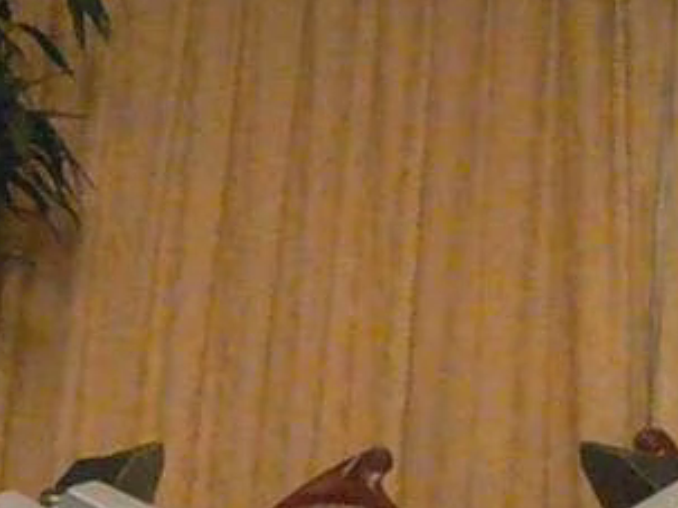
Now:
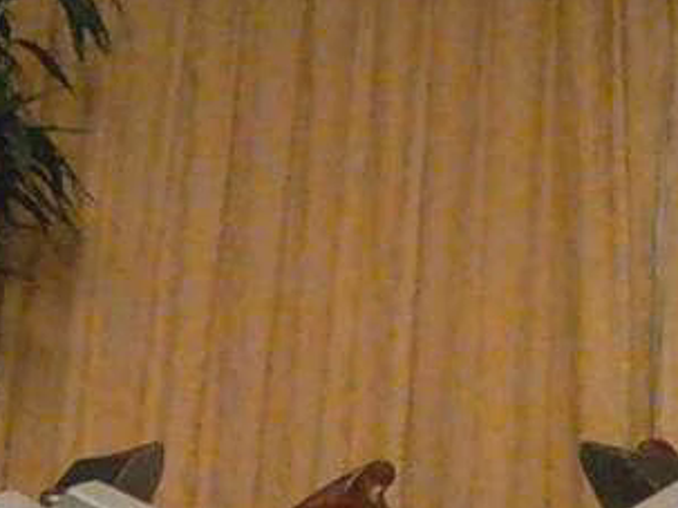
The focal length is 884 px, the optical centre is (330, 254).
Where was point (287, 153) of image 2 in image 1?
[287, 140]
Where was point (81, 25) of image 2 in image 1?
[82, 10]
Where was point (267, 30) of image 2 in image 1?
[268, 16]
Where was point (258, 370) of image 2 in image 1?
[257, 357]
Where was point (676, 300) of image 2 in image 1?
[676, 291]
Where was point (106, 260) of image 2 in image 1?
[105, 246]
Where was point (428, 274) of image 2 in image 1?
[428, 262]
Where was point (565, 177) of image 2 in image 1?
[565, 167]
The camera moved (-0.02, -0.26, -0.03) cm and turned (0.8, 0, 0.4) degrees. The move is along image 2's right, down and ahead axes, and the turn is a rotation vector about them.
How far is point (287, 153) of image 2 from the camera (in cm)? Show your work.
In image 1: (287, 140)
Lens distortion: small
With the camera's turn undone = (287, 140) rotated by (-0.8, 0, -0.4) degrees = (286, 153)
Shift in x = 286 - 287 = -1 px, too small to triangulate
Estimated depth ≈ 242.5 cm
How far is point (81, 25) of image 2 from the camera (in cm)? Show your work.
In image 1: (82, 10)
Lens distortion: small
With the camera's turn undone = (82, 10) rotated by (-0.8, 0, -0.4) degrees = (81, 25)
Shift in x = 81 - 81 = 0 px, too small to triangulate
Estimated depth ≈ 210.6 cm
